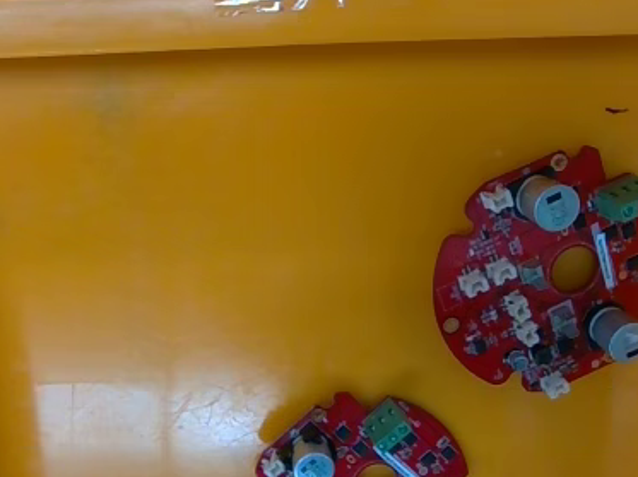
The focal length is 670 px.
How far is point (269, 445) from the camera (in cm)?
28.4
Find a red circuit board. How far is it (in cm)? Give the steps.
Pixel: (632, 267)
Opposite edges: (460, 360), (602, 218)
Size in pixels = √((602 - 460)² + (360 - 218)²) = 201 px
Actual size ≈ 7.3 cm
Depth = focal length · actual size / size in pixels = 670 · 7.3 / 201 = 24.3 cm
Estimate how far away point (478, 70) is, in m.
0.229
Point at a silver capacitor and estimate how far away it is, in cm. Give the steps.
Pixel: (543, 202)
Opposite edges: (518, 189), (575, 217)
Size in pixels = √((575 - 518)² + (217 - 189)²) = 64 px
Actual size ≈ 2.0 cm
Depth = focal length · actual size / size in pixels = 670 · 2.0 / 64 = 20.9 cm
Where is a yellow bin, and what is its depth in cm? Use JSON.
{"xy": [195, 77], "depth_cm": 23.1}
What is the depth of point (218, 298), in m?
0.260
